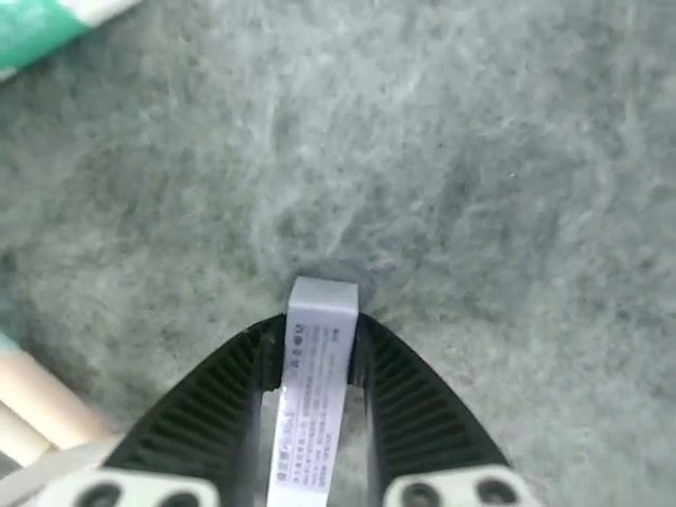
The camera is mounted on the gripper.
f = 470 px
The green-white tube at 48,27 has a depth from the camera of 9.1 centimeters.
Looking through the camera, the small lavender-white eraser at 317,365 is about 11.6 centimeters away.
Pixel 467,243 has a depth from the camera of 11.8 centimeters.
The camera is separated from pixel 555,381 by 13.2 centimeters.
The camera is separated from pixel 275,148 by 11.1 centimeters.
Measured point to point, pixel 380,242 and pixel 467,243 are 2.1 centimeters apart.
